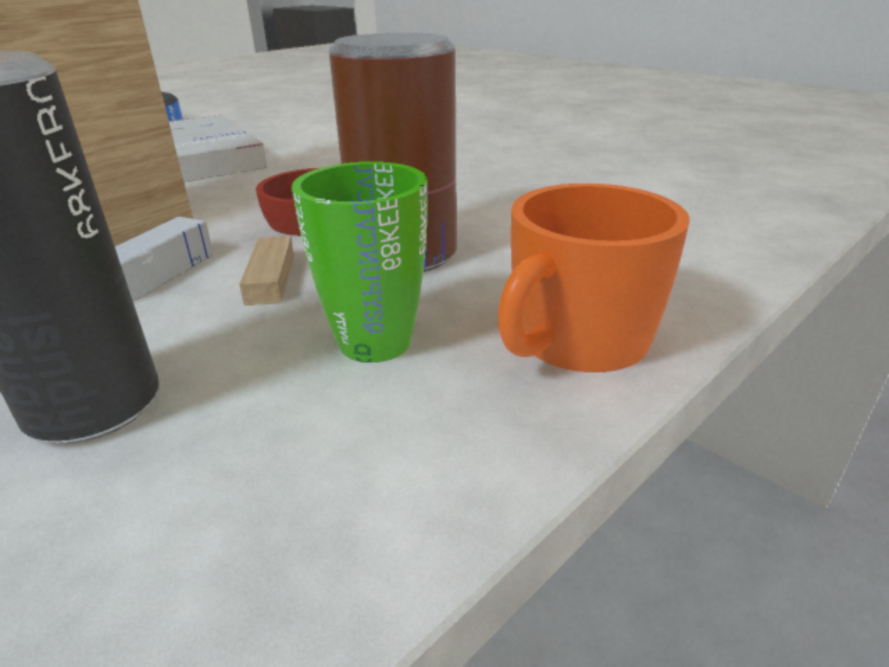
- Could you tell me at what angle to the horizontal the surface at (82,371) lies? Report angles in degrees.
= 90
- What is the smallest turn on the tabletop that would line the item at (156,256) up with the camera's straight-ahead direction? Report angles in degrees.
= 23
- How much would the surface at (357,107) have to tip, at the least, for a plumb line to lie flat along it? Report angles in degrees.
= 0
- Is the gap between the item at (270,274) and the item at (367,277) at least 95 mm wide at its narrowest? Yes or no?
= no
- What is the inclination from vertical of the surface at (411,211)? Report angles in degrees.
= 1
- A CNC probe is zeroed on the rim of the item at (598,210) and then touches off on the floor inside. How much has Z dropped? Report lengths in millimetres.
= 58
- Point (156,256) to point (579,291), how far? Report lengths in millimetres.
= 239
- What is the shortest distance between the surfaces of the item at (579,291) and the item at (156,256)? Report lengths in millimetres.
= 200
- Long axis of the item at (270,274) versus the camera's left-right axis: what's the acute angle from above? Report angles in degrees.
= 84
